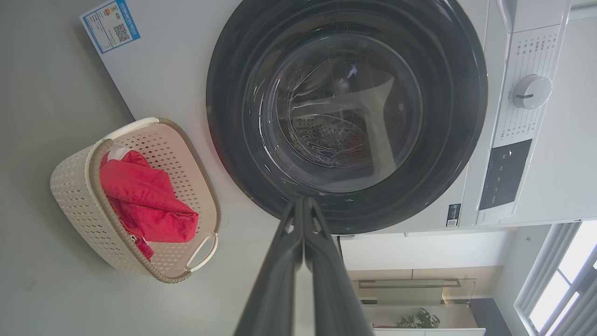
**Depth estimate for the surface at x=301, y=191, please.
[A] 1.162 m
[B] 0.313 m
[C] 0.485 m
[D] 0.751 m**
C

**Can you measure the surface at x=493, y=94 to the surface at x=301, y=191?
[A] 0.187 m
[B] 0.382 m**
B

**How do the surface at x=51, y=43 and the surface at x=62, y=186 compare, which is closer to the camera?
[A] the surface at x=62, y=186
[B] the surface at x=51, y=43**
A

